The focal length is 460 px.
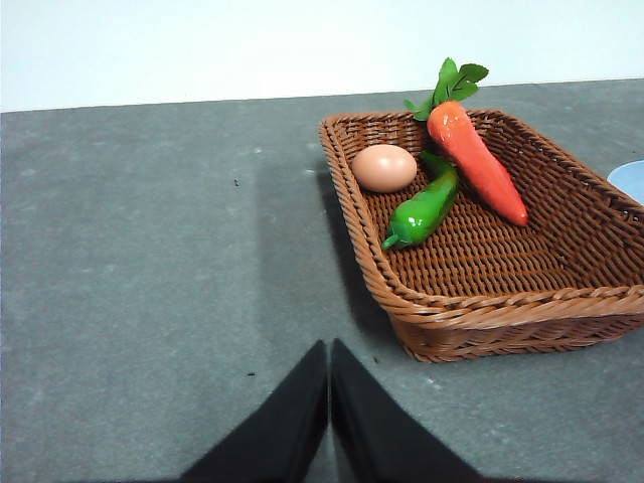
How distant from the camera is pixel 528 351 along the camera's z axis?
279 millimetres

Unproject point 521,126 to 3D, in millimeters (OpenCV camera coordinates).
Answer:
(181, -109, 433)

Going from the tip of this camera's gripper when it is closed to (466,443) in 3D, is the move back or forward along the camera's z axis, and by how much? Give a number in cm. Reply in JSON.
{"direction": "forward", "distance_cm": 10.9}

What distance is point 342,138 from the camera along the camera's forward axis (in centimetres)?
44.7

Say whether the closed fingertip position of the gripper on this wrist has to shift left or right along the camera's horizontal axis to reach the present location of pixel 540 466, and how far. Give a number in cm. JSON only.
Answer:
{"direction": "right", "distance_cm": 10.2}

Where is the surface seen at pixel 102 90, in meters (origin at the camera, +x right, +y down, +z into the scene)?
(-0.328, -0.220, 0.663)

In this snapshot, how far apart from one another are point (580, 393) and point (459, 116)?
26.1 centimetres

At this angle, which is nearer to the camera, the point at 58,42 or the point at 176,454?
the point at 176,454

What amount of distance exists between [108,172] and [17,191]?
8.5 centimetres

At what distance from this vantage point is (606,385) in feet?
0.864

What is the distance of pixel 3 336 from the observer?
0.958 feet

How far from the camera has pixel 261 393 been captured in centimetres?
25.6

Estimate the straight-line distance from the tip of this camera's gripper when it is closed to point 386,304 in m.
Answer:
0.106

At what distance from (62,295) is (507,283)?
1.027ft

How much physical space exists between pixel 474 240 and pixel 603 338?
0.117m

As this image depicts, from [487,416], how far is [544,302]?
7.1 centimetres

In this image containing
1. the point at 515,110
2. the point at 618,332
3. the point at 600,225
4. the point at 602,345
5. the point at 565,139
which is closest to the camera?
the point at 618,332

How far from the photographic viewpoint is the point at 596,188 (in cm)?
33.4

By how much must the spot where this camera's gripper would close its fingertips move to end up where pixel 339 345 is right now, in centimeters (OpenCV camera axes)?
(0.1, -0.4, -1.1)

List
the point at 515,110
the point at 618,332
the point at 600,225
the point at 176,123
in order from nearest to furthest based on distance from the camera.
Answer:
1. the point at 618,332
2. the point at 600,225
3. the point at 176,123
4. the point at 515,110

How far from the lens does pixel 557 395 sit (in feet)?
0.845

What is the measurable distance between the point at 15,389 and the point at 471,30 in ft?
2.440

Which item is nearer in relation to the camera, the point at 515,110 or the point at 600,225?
the point at 600,225

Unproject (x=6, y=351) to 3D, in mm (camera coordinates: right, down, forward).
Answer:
(-198, 67, 281)

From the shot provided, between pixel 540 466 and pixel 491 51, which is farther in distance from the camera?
pixel 491 51

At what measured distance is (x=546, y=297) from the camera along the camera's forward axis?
0.734ft

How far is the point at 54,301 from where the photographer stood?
12.60 inches
